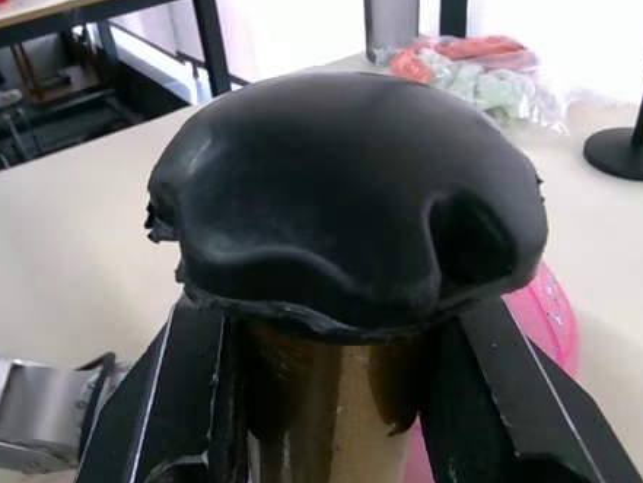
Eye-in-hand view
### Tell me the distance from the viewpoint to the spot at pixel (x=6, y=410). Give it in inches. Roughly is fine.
roughly 12 in

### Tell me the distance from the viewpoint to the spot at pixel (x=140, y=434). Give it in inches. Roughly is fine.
roughly 2 in

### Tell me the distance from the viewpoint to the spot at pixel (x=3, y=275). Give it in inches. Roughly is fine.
roughly 22 in

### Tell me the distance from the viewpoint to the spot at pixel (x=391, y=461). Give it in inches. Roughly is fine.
roughly 3 in

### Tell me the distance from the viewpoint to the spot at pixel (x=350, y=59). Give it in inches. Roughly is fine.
roughly 37 in

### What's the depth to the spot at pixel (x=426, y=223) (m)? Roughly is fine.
roughly 0.06 m

